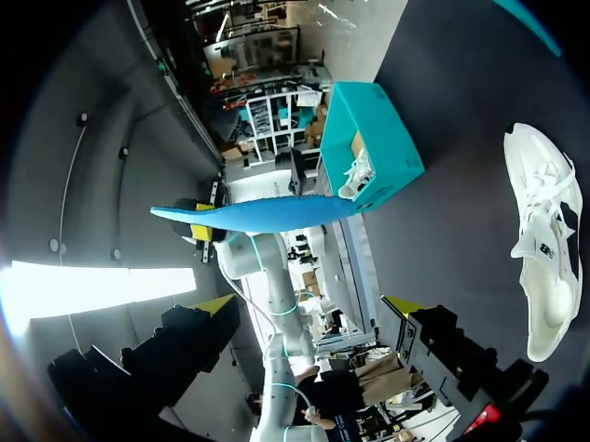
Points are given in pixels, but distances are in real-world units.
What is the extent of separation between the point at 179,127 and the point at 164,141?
0.475 metres

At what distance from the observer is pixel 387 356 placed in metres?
1.113

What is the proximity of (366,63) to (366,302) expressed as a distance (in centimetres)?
229.2

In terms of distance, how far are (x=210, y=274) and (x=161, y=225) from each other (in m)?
2.061

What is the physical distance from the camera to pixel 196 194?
4.685 meters

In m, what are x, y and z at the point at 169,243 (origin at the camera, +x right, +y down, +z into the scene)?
(-2.390, 0.397, 3.142)

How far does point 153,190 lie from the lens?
9.323 feet

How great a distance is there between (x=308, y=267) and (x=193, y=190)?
11.591 feet

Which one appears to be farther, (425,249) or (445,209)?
(425,249)

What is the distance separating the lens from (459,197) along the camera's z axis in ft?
0.922

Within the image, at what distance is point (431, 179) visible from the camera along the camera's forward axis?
14.04 inches

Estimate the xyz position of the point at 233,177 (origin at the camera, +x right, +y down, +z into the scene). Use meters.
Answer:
(-1.682, -1.191, 5.068)

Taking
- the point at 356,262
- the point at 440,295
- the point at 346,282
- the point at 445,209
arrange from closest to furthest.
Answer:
the point at 445,209
the point at 440,295
the point at 356,262
the point at 346,282

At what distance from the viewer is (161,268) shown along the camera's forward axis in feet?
5.423

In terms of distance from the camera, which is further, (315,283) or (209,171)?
(209,171)

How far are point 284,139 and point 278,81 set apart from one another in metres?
1.956

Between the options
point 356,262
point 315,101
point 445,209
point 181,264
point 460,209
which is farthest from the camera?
point 181,264

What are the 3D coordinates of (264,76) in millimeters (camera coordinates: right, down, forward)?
(-560, -2395, 2582)

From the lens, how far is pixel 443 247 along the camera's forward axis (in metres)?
0.352

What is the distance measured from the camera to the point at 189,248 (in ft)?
12.787

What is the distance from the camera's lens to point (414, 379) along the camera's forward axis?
800 millimetres

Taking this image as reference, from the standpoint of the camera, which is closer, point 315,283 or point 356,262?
point 356,262

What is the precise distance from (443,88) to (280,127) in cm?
410.8
